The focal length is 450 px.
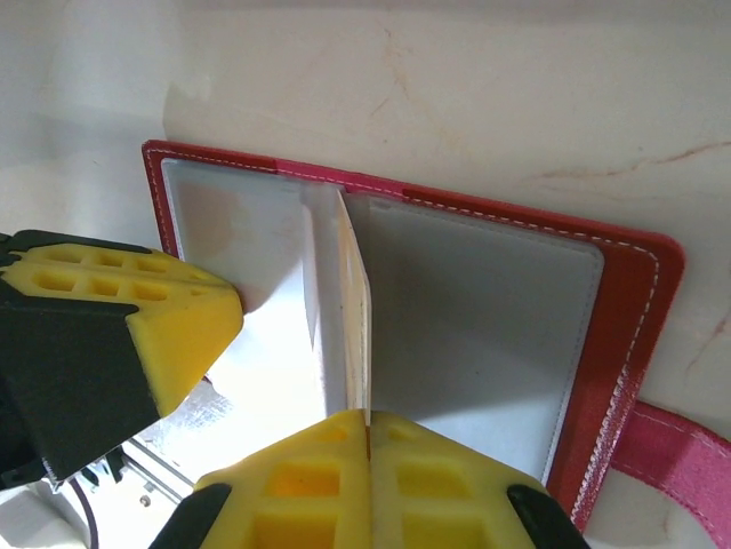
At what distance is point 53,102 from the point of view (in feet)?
0.601

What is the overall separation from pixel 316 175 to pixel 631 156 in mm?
74

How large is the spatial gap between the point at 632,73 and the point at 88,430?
0.500 ft

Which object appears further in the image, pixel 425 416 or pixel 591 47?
pixel 425 416

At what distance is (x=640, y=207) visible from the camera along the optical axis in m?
0.084

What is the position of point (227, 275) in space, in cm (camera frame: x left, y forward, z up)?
(4.7, 15.5, 0.0)

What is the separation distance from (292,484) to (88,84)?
0.544ft

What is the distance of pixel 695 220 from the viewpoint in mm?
80

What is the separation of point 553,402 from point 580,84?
0.237 ft

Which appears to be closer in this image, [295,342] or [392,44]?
[392,44]

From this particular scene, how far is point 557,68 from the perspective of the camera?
82mm

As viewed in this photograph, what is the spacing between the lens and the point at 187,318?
13.0cm

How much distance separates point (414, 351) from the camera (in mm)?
128

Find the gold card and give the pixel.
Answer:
(358, 309)

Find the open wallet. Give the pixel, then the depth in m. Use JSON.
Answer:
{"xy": [623, 332], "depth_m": 0.094}

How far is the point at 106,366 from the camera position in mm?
118

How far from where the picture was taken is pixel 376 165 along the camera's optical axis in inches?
4.39

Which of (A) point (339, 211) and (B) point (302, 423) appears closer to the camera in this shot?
(A) point (339, 211)

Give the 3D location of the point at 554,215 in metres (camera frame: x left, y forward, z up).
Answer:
(-0.040, 0.093, 0.012)
